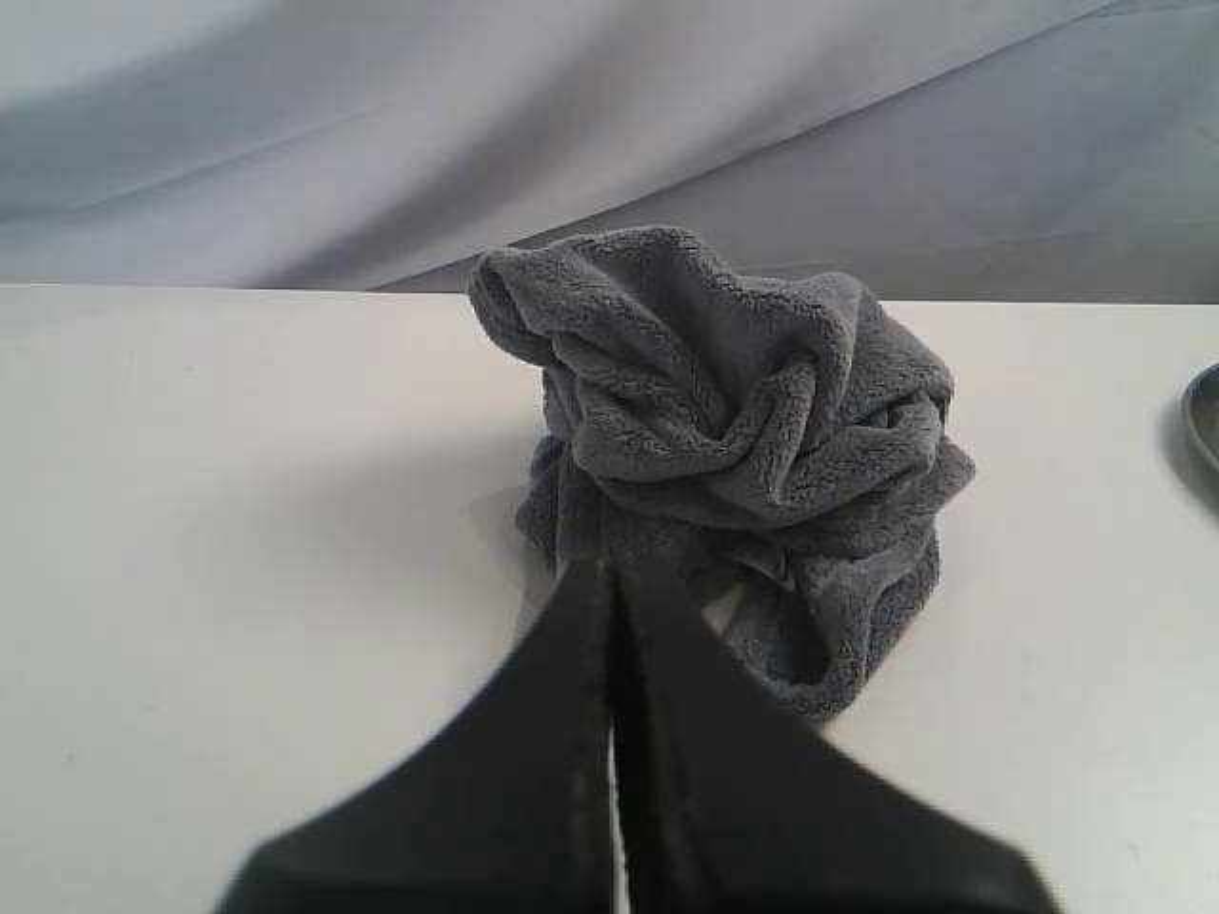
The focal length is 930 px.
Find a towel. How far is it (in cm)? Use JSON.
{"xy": [747, 427], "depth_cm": 38.1}
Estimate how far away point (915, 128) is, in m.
1.09
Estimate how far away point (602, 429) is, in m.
0.39
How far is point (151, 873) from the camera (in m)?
0.31
